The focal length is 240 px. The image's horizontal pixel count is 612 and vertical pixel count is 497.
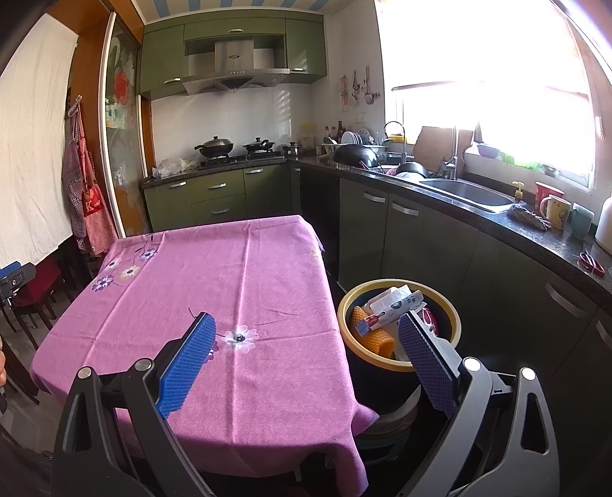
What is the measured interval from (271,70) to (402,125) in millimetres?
1189

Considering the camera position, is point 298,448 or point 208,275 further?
point 208,275

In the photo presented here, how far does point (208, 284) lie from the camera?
0.416 metres

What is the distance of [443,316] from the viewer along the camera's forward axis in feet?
1.269

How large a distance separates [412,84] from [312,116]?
131.6 centimetres

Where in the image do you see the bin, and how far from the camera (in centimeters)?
[383, 363], 29.5 centimeters

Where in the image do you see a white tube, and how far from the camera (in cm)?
[386,310], 36.2 cm

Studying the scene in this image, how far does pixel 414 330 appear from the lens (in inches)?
3.63

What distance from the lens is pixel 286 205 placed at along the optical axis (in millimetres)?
2032

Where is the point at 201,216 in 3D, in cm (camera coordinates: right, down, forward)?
(-85.6, -30.1, 182.0)

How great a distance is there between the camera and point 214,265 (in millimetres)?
477

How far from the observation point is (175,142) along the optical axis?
6.195 feet

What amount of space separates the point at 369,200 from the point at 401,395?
77.3cm

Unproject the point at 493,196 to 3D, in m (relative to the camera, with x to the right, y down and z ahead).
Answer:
(0.771, -0.227, 0.705)

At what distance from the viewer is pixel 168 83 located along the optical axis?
135.6 centimetres

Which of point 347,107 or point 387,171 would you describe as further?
point 347,107

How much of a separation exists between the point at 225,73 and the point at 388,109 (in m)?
1.341

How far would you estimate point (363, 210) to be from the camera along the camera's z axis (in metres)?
1.019

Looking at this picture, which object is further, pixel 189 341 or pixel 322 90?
pixel 322 90
